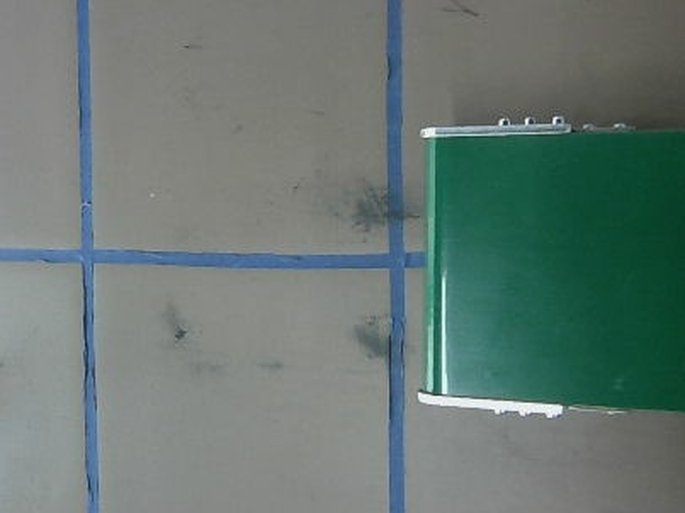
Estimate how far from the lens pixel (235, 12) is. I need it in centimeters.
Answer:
55.8 cm
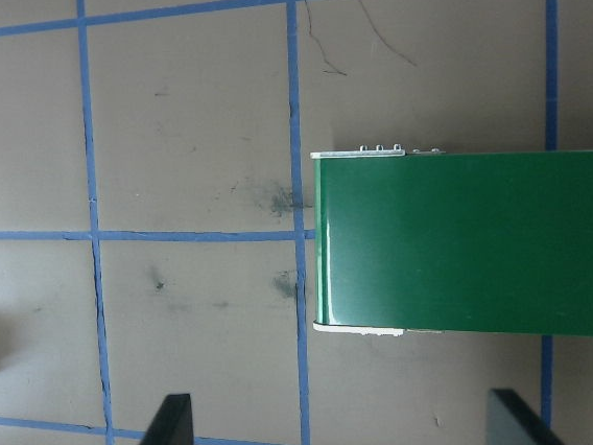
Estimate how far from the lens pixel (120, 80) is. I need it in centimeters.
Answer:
53.8 cm
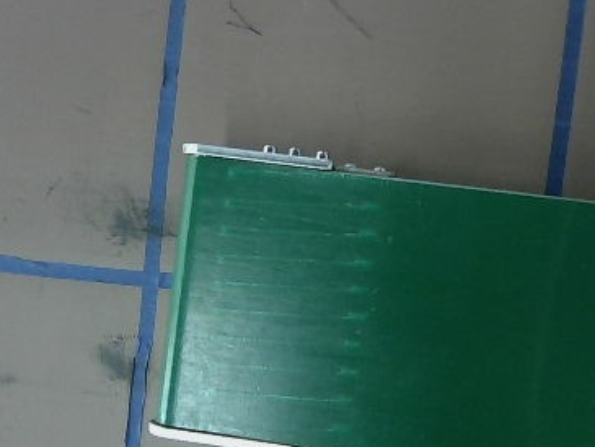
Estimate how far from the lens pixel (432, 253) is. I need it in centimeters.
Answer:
40.1 cm
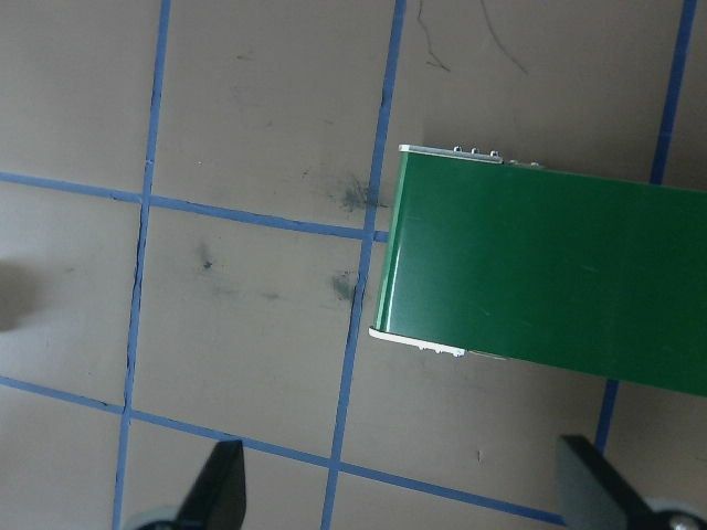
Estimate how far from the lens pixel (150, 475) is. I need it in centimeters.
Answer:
57.1 cm
